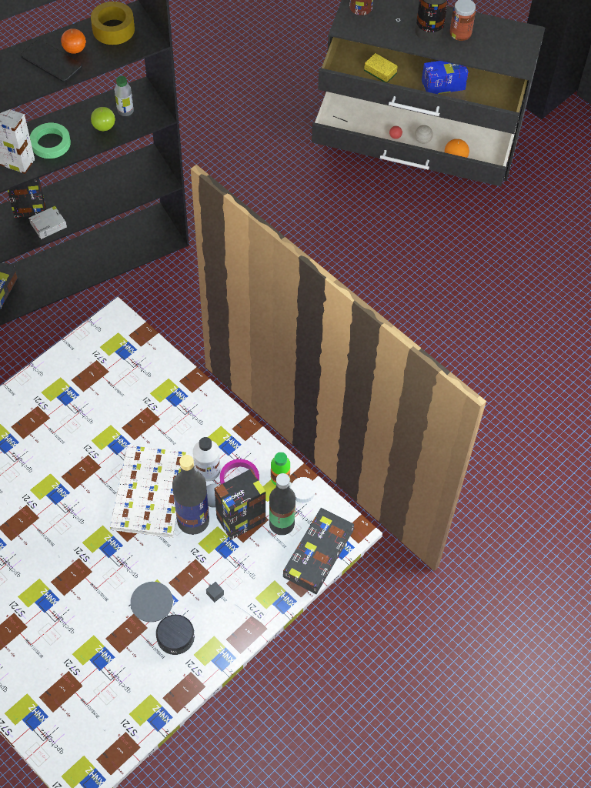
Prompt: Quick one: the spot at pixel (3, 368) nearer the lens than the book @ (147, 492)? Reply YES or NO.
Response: NO

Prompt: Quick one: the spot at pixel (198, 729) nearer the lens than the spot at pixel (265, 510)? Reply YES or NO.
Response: NO

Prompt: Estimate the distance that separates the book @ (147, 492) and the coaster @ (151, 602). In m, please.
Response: 0.27 m

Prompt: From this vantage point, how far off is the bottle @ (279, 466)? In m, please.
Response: 3.08 m

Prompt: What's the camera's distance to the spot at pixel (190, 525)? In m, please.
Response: 3.05 m

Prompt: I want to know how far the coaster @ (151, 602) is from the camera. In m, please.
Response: 3.00 m

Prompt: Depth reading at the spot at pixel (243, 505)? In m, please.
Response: 2.97 m

